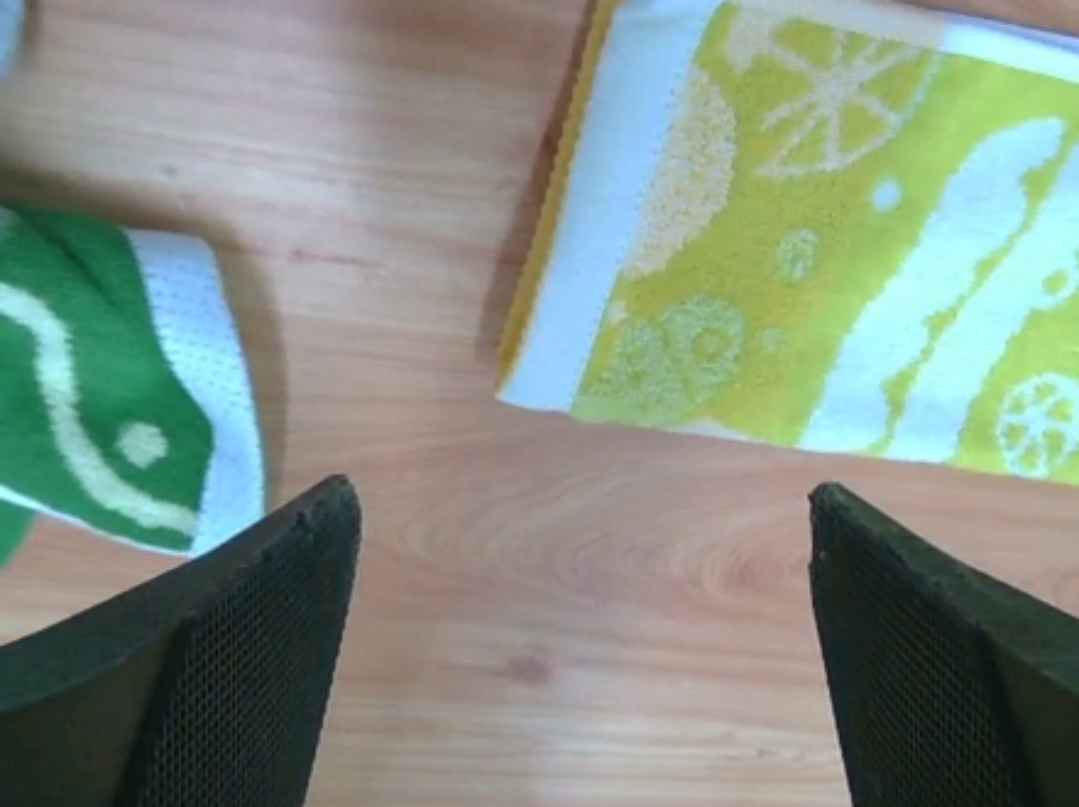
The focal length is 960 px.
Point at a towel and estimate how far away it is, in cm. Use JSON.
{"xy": [847, 221], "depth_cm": 24.1}
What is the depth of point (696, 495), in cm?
28.8
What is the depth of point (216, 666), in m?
0.093
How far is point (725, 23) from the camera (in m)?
0.212
